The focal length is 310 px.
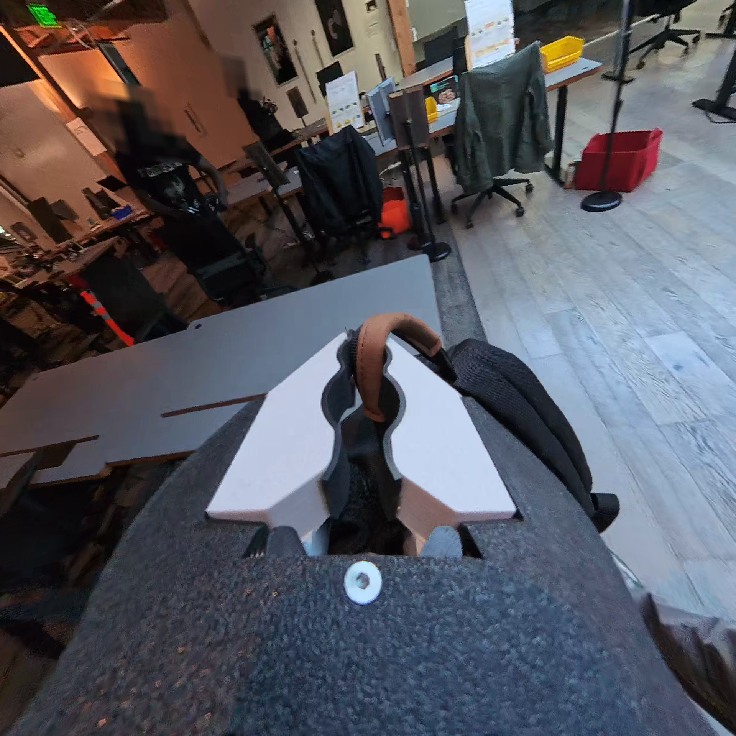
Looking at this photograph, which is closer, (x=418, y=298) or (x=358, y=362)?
(x=358, y=362)

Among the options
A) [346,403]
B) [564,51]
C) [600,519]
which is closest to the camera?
[346,403]

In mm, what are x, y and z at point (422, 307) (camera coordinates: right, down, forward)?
(184, -205, 1050)

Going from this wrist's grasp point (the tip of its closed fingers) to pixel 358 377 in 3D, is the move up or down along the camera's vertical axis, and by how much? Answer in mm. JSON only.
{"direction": "down", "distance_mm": 18}

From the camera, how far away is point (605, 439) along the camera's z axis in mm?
1262

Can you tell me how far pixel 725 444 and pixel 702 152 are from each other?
2445mm

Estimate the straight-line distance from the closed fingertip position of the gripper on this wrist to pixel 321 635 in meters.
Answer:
0.121

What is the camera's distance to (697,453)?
1131 mm

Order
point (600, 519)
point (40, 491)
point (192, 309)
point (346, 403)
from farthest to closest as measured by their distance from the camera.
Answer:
point (192, 309)
point (40, 491)
point (600, 519)
point (346, 403)

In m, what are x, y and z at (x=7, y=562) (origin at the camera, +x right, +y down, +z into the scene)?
(-1.229, 0.663, 1.053)

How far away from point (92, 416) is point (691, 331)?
8.935 feet

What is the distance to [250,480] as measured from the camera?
0.230 ft

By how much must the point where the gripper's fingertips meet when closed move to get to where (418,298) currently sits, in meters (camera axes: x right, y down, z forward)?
(0.176, -0.231, 0.935)

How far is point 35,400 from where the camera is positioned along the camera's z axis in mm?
1662

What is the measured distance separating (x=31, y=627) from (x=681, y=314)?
240.0cm

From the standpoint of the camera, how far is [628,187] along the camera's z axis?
2191mm

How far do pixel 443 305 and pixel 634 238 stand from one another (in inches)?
47.98

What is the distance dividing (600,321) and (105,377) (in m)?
2.558

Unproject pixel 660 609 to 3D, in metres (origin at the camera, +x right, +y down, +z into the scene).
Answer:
(0.325, 0.269, 0.343)

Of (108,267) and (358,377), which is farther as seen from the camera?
(108,267)

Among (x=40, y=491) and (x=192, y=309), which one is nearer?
(x=40, y=491)

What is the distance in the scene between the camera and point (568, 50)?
221.4 centimetres

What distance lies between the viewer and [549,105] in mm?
3747

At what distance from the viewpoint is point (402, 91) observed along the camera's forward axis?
1839 mm

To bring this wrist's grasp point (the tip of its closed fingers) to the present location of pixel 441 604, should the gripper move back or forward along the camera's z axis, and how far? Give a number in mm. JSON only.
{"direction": "back", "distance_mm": 105}

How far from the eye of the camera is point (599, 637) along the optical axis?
0.045 m

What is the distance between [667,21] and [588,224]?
158.17 inches
